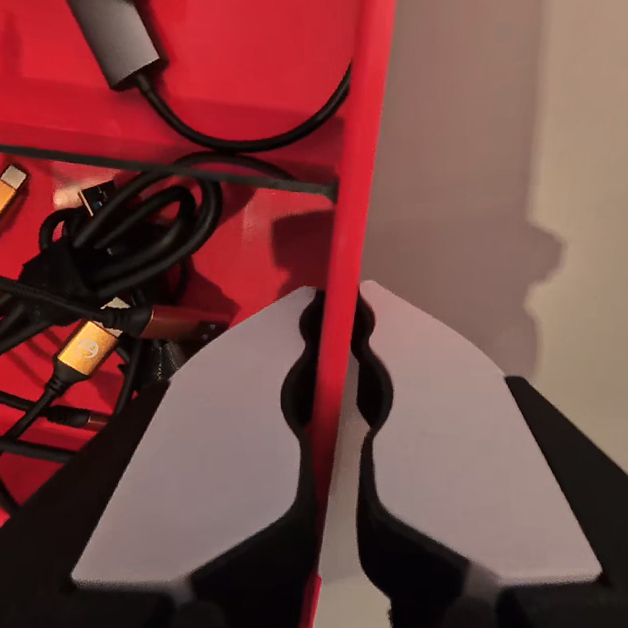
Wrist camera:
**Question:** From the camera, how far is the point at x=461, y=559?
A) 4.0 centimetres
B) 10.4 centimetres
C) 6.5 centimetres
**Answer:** C

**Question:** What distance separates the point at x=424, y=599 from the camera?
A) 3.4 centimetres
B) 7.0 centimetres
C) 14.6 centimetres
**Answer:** B

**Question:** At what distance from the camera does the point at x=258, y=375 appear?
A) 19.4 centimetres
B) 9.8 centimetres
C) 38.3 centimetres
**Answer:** B

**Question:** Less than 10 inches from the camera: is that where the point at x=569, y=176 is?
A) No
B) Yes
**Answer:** B

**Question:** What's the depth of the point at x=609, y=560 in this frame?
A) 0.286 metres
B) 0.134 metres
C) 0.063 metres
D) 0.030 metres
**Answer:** C

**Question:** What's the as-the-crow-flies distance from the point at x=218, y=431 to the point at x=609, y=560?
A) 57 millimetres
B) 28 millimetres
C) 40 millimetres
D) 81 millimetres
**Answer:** A

